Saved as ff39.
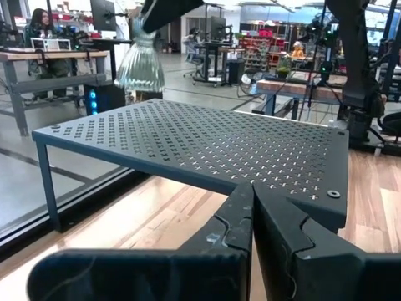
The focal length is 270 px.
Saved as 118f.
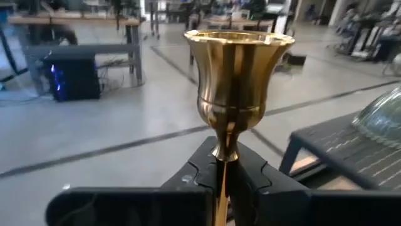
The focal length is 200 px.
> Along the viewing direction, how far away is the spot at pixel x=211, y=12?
The depth is 321.8 cm.
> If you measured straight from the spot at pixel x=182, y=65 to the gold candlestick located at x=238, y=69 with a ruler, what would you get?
~386.0 cm
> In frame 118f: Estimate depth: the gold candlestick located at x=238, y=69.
6.8 cm or so.
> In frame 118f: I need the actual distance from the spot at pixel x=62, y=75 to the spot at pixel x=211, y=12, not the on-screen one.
My estimate is 229.2 cm.
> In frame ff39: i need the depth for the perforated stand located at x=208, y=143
It's 29.1 cm away.
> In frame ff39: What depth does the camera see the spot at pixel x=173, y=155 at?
Roughly 25.7 cm.
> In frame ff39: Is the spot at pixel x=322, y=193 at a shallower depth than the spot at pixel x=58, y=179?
yes
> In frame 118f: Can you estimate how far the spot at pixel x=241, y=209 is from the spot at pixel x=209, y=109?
About 3.9 cm apart.
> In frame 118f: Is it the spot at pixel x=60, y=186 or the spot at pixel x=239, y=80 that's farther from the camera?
The farther one is the spot at pixel x=60, y=186.
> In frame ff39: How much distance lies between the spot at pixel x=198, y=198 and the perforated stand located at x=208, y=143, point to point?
approx 17.3 cm
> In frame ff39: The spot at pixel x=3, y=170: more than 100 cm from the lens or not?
yes
